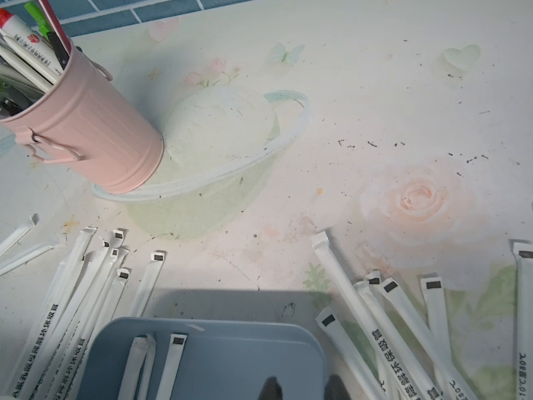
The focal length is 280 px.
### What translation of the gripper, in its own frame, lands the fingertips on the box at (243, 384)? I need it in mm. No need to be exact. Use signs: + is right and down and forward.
[-43, 114, 83]

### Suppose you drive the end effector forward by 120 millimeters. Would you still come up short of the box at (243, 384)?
Nope.

